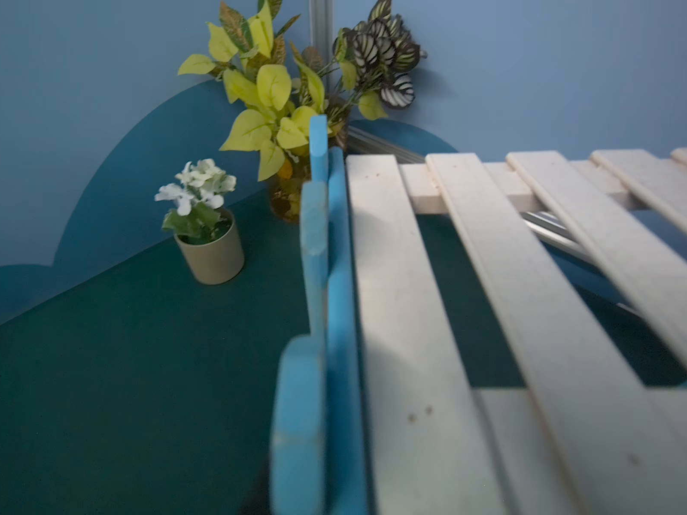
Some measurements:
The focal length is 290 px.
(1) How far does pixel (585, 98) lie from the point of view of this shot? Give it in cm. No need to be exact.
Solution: Estimated at 38 cm.
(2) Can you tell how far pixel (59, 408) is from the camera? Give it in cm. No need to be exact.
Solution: I'd estimate 29 cm.
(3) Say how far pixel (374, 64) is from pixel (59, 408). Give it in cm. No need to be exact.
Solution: Close to 55 cm.
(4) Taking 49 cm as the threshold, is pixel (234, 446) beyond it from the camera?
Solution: No.
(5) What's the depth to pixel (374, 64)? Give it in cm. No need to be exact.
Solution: Depth: 40 cm.
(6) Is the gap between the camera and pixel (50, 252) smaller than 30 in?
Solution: Yes.
